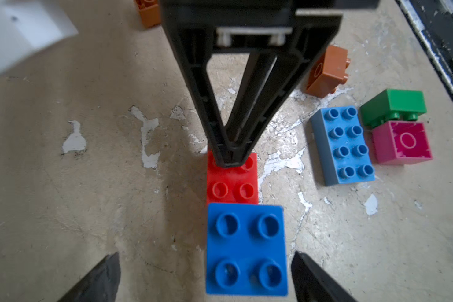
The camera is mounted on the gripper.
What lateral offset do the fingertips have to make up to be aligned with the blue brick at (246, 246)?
Right: 0.6 inches
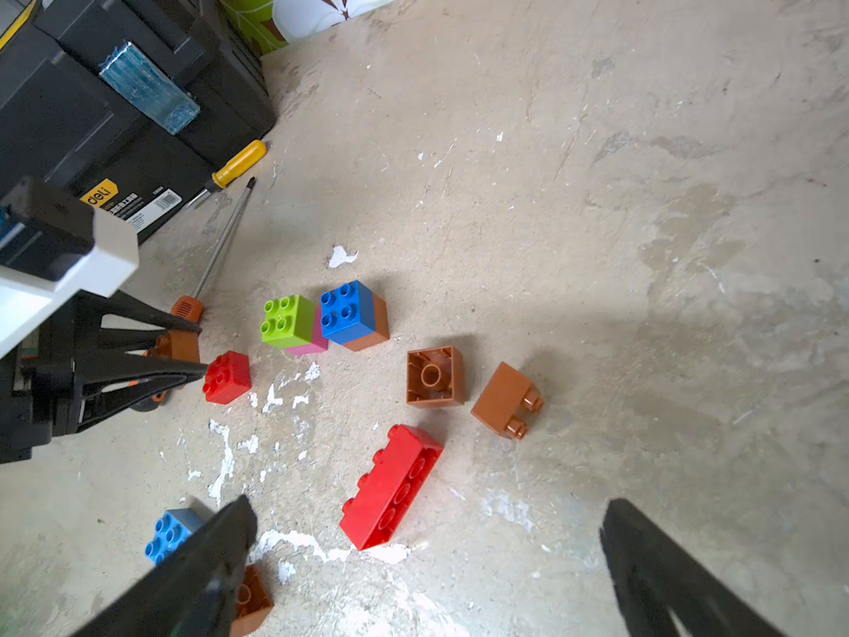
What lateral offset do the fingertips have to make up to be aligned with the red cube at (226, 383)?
Left: 6.6 inches
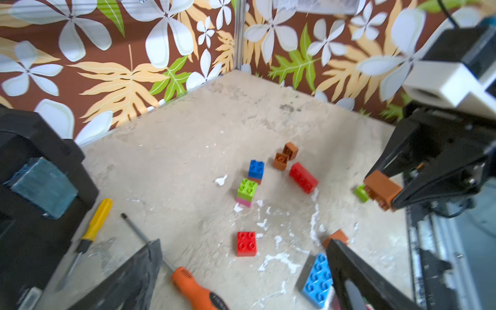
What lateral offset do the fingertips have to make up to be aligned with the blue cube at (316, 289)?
Right: 4.0 inches
